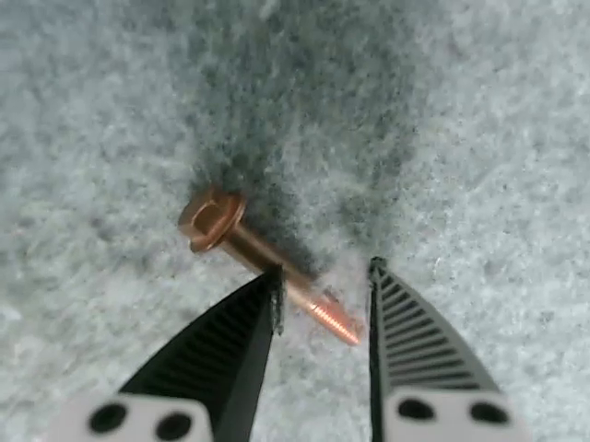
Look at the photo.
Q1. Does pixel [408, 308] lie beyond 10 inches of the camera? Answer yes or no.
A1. no

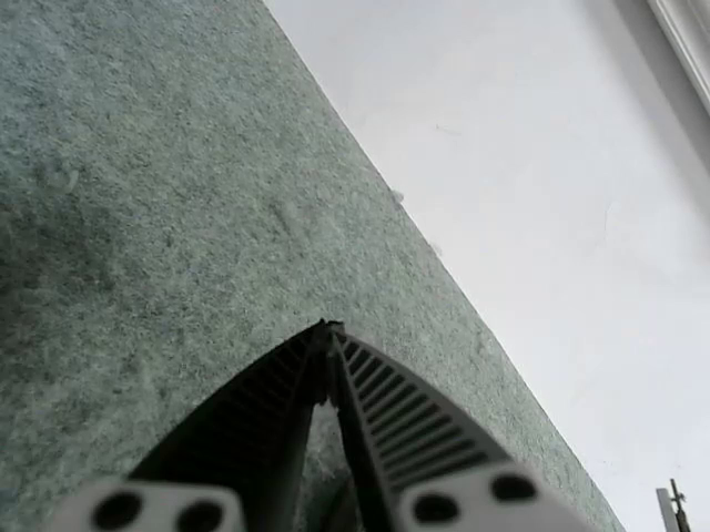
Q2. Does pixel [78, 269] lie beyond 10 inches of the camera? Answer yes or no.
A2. no

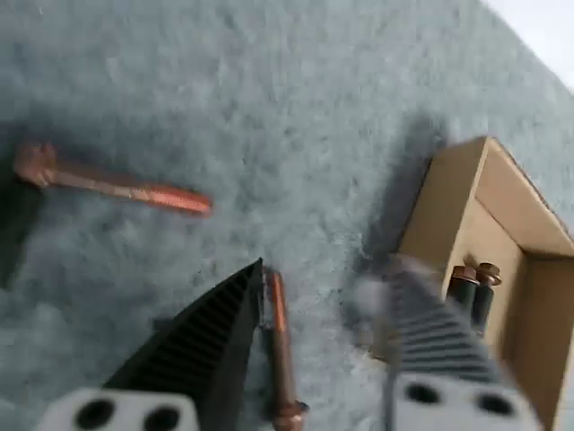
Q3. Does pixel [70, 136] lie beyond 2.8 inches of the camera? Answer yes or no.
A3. yes

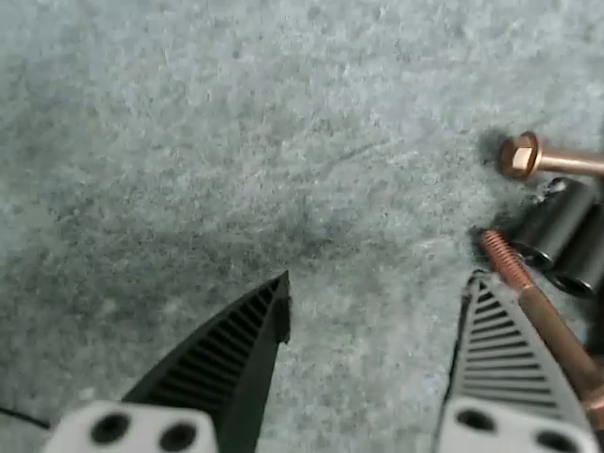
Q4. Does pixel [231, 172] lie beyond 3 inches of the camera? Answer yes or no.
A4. yes

